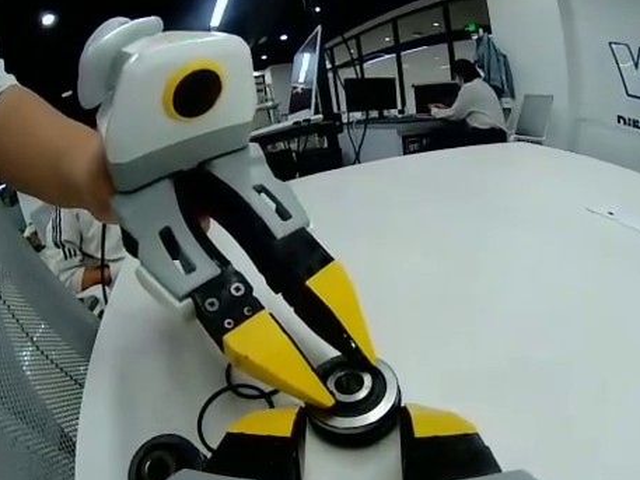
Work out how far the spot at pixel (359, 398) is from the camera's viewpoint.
Somewhere near 10.7 cm.
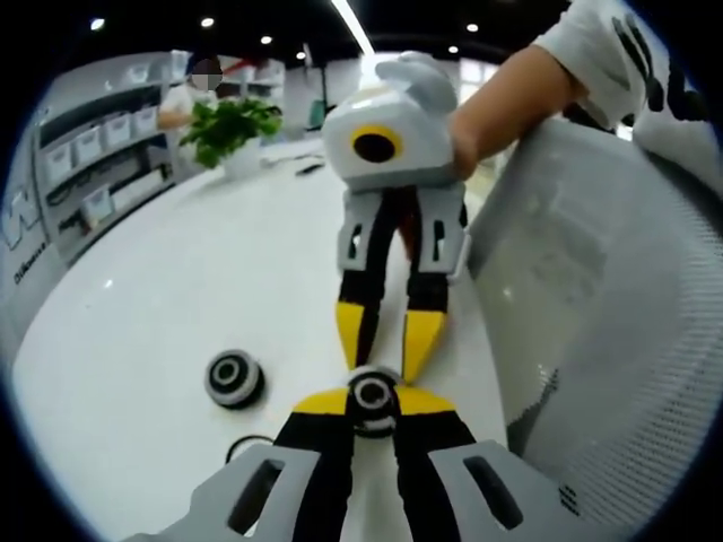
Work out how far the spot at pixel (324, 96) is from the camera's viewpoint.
Somewhere near 157.3 cm.
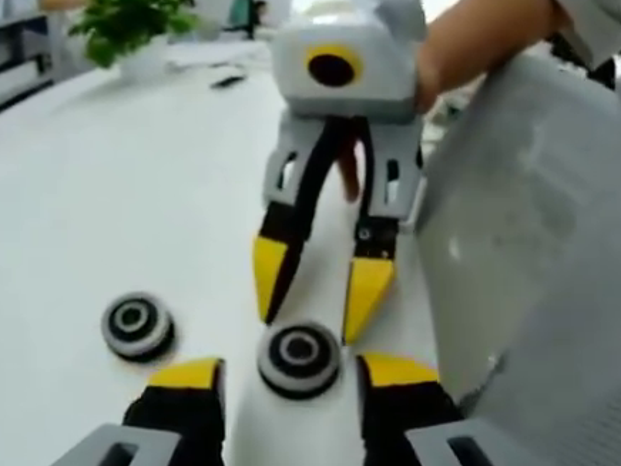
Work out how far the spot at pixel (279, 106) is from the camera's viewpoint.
Somewhere near 49.5 cm.
